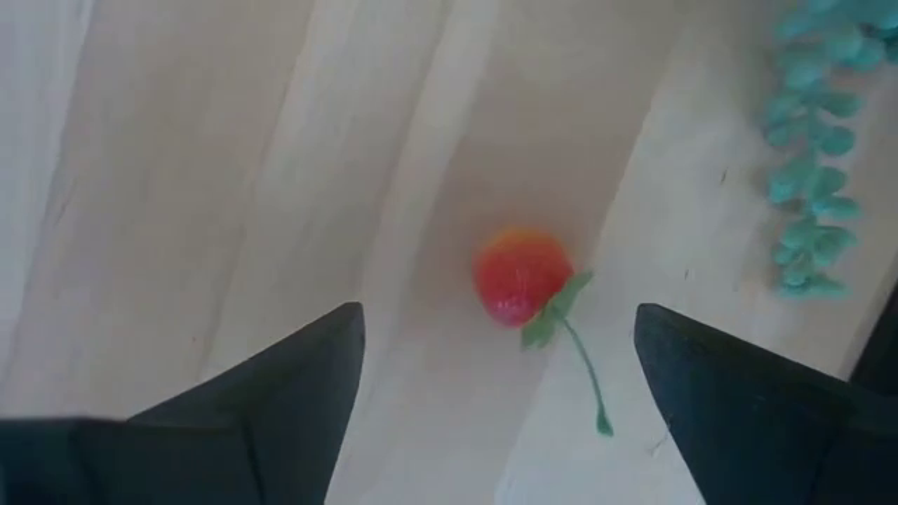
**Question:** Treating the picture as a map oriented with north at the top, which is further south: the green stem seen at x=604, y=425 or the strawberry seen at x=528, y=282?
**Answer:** the green stem

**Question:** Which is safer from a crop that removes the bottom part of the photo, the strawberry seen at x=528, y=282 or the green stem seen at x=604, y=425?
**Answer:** the strawberry

